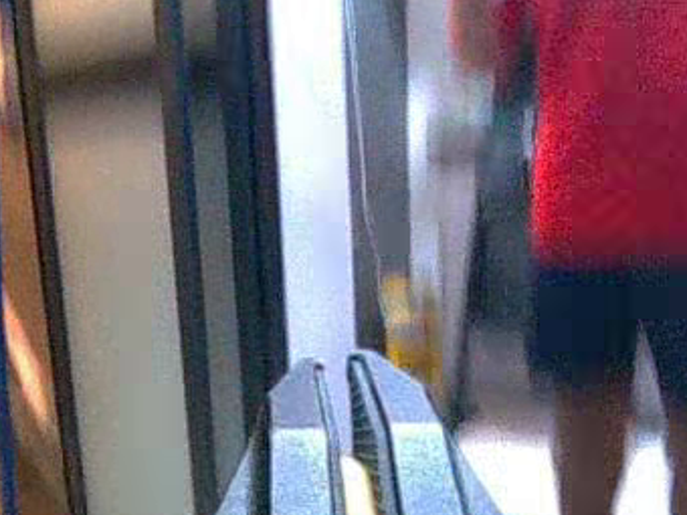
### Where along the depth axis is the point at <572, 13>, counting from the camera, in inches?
41.0 in

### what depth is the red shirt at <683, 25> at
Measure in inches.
39.0 in

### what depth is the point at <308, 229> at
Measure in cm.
104.9 cm

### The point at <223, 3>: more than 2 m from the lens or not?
no

